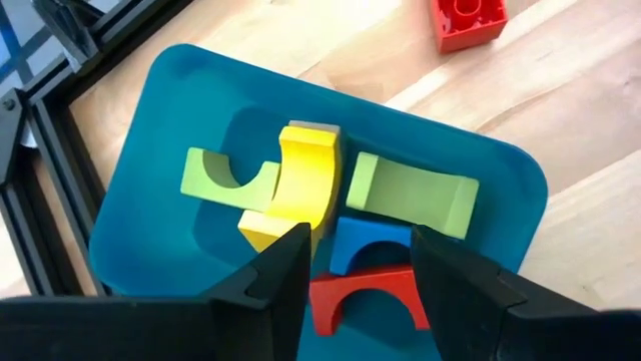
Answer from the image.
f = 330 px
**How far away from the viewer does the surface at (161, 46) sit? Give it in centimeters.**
24.4 cm

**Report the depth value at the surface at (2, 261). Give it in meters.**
0.268 m

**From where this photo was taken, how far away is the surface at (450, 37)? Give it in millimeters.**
170 mm

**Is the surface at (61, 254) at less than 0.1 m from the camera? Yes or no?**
No

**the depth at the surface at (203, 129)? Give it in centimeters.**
20.3 cm

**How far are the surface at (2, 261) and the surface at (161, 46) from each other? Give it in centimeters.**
22.4 cm

